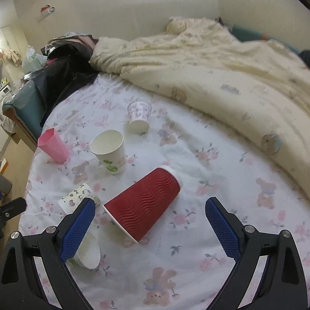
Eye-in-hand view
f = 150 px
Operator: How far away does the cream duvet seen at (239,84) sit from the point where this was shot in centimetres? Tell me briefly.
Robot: Close to 34.3cm.
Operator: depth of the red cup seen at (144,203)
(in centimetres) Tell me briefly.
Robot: Around 20.6cm.
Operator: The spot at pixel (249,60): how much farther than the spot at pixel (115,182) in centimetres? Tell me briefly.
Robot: Around 12.5cm deeper.
